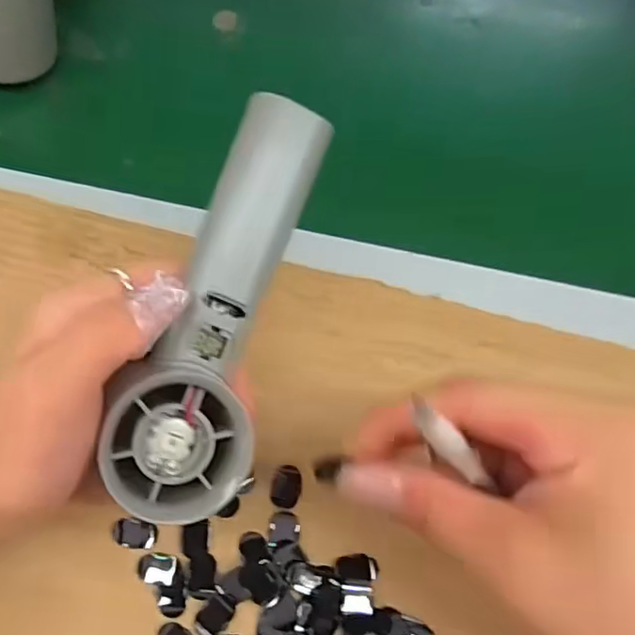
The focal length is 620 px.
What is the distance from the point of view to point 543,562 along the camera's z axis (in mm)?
197

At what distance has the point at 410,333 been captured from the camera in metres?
0.336

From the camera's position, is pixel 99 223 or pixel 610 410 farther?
pixel 99 223

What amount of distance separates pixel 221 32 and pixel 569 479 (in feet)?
1.089

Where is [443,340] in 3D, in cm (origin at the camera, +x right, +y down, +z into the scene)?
(6.0, 1.4, 33.8)

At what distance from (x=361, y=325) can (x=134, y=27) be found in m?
0.223

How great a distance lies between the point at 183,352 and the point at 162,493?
0.177 feet

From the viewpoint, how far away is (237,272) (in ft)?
0.766

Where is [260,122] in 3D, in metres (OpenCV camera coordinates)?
(-0.023, -0.069, 0.234)

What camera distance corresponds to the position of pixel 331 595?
0.878 feet

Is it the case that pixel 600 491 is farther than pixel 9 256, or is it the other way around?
pixel 9 256

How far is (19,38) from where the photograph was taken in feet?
1.105

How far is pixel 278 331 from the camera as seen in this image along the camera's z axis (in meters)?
0.311

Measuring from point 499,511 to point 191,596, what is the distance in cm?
13.6

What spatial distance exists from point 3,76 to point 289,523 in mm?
296

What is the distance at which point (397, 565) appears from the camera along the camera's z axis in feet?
0.923

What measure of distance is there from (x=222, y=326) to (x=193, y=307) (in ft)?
0.043

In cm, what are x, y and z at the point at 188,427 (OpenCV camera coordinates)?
(-5.0, 4.2, 23.0)

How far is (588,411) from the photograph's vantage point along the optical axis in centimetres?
19.6

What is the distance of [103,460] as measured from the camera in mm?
205

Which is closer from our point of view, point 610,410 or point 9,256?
point 610,410
